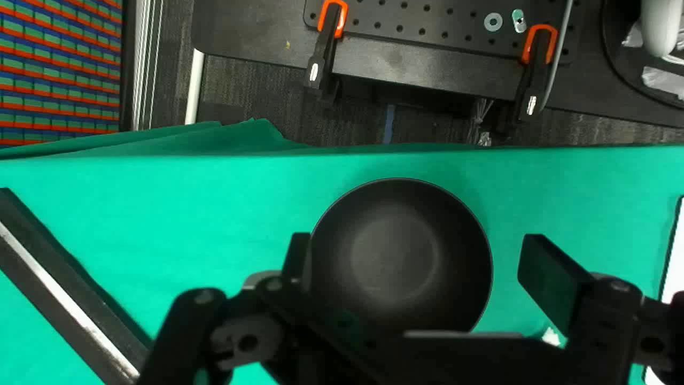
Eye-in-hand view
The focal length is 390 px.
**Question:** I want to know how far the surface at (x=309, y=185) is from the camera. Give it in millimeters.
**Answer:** 412 mm

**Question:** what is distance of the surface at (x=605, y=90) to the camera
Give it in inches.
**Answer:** 17.2 in

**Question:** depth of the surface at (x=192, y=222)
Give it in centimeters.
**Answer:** 43.3 cm

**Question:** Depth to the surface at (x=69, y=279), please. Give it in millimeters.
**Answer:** 446 mm

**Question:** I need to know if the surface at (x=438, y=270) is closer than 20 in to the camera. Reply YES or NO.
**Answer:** YES

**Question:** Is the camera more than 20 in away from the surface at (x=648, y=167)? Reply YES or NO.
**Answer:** NO

